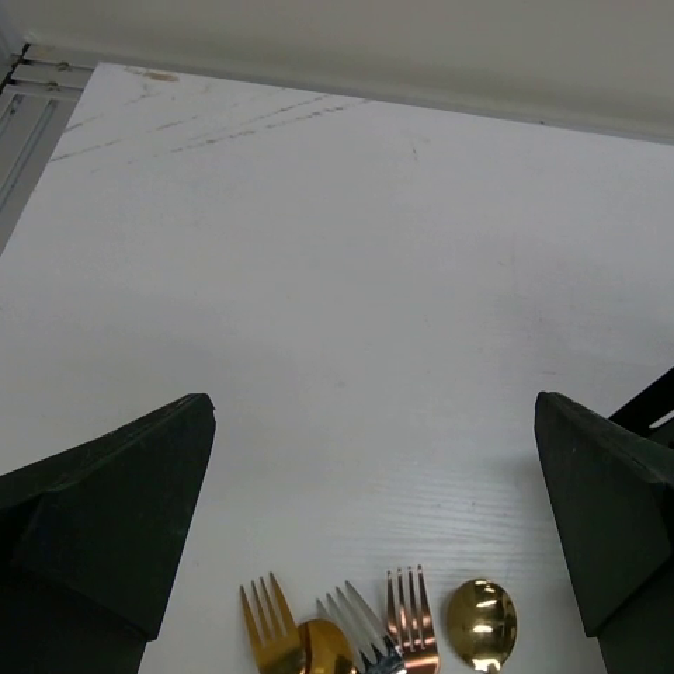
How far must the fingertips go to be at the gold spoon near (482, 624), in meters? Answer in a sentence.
The distance from the fingertips to the gold spoon near (482, 624) is 0.199m.
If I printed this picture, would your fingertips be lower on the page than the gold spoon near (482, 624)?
No.
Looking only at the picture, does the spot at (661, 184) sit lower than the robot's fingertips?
No.
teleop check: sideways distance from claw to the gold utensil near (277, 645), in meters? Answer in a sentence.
With respect to the gripper tips, the lateral displacement of the gold utensil near (277, 645) is 0.052m left.
